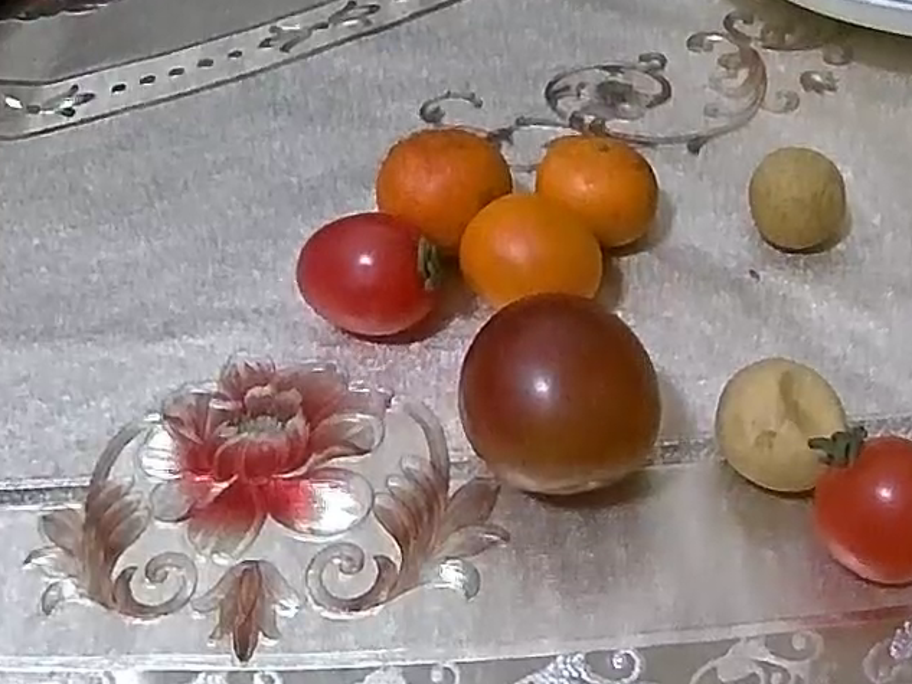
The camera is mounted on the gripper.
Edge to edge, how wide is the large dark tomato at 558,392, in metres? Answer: About 0.040 metres
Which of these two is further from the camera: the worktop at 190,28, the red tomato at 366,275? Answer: The worktop
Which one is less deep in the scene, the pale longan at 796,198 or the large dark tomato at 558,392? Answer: The large dark tomato
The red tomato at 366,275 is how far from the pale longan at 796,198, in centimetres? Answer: About 10.7 centimetres
